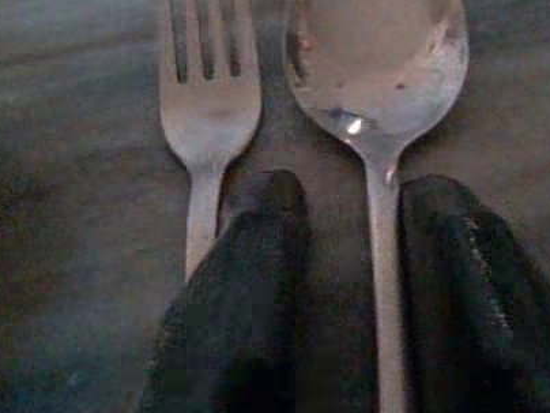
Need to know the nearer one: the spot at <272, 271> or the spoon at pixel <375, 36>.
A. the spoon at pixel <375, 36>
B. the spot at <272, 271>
B
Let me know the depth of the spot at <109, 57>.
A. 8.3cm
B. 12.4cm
B
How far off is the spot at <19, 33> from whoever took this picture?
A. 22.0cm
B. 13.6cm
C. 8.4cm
B
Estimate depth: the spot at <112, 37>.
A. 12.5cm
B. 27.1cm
A
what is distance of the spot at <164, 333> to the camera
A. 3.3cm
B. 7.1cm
B
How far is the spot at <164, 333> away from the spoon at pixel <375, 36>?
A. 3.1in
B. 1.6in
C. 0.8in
A
